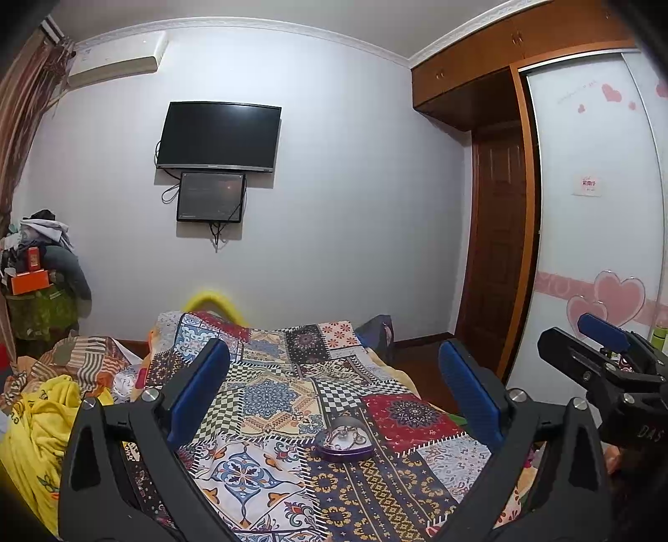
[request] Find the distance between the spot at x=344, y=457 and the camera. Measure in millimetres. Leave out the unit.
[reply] 335
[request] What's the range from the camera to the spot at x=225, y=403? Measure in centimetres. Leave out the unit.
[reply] 46.5
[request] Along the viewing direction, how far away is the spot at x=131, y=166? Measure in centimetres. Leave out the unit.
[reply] 110.8
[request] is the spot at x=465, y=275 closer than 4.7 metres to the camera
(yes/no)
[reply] yes
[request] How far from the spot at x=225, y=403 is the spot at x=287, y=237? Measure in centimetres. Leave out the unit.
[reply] 120.7
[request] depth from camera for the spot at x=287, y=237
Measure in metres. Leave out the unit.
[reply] 1.567
